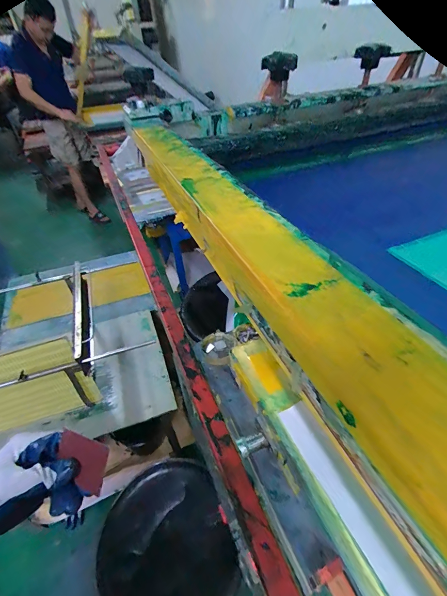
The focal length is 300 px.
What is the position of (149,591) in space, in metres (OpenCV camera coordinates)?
(-0.154, 0.614, 0.635)

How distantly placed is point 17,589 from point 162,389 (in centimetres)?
95.2

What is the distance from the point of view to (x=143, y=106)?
1.215 ft

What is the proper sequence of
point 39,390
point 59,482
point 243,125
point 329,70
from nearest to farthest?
1. point 59,482
2. point 243,125
3. point 329,70
4. point 39,390

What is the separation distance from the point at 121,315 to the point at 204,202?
1.164m

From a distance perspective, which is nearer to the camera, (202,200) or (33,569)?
(202,200)

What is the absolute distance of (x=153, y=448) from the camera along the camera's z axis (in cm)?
138.1

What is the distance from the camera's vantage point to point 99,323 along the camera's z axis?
124.3 centimetres

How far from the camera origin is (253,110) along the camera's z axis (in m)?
0.395

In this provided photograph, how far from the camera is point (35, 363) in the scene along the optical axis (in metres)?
0.789

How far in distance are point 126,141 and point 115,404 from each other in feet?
2.688

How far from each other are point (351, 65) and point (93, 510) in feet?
5.458

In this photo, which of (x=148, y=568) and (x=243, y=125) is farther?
(x=148, y=568)

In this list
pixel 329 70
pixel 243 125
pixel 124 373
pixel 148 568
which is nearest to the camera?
pixel 243 125

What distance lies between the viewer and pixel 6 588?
1092 mm

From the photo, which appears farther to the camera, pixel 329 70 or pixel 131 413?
pixel 131 413

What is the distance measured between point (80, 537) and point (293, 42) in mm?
1676

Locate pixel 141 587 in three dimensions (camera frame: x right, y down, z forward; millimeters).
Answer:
(-172, 611, 639)

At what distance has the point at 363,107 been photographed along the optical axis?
476mm

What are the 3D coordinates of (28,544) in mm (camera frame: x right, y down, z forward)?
(-751, 947, 1166)

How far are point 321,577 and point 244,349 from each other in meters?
0.348

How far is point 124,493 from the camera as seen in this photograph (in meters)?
0.755

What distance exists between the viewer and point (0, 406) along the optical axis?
0.861m
